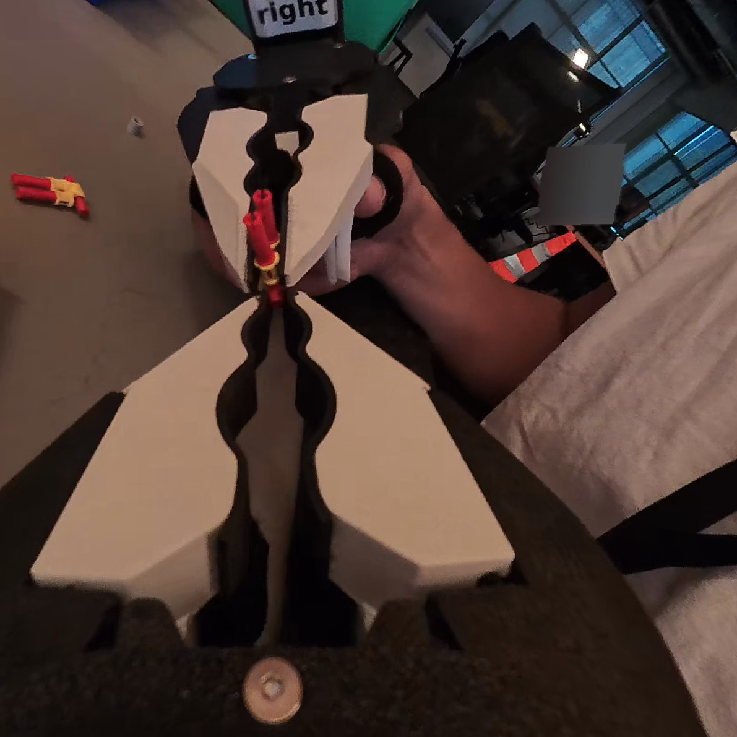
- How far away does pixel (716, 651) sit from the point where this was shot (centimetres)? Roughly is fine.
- Roughly 21 cm
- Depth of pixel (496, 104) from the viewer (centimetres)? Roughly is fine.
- Roughly 122 cm
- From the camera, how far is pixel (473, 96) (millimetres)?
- Roughly 1279 mm
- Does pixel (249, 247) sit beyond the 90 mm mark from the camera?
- Yes
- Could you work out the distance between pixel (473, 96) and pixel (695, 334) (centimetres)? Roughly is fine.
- Roughly 119 cm
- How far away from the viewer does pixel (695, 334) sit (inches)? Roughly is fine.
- Roughly 12 in
